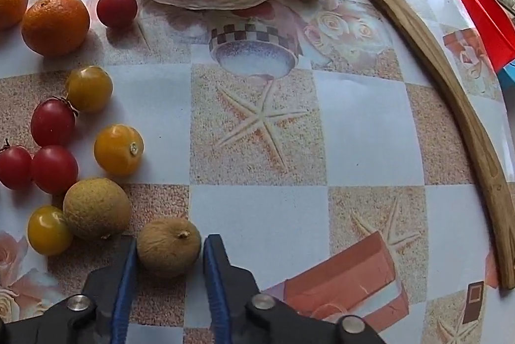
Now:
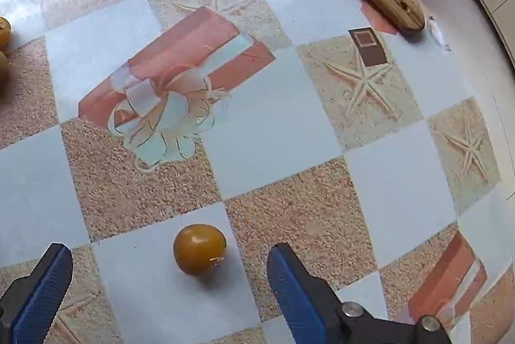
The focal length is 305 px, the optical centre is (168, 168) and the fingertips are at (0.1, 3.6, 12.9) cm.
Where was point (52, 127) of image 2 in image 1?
[173, 327]
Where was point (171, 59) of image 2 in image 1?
[327, 295]
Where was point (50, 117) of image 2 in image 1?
[174, 314]
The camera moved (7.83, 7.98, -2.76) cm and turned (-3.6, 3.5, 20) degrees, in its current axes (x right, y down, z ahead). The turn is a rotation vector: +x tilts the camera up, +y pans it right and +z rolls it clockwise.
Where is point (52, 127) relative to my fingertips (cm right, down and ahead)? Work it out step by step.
Match in image 1: (173, 327)
Lens distortion: too large to triangulate
Depth ~ 15.2 cm
Right of the camera ~ -6.1 cm
Down from the camera ~ -2.2 cm
From the fingertips = (right, down, depth) - fingertips = (-6.1, -2.2, 15.2) - (0.1, 3.6, 12.9) = (-6.2, -5.8, 2.3) cm
Between the fingers? no
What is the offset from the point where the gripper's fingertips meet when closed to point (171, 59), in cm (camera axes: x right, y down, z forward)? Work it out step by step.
Match in image 1: (327, 295)
Lens distortion: too large to triangulate
Depth ~ 15.2 cm
Right of the camera ~ 0.2 cm
Down from the camera ~ -5.7 cm
From the fingertips = (right, down, depth) - fingertips = (0.2, -5.7, 15.2) - (0.1, 3.6, 12.9) = (0.1, -9.3, 2.3) cm
Between the fingers? no
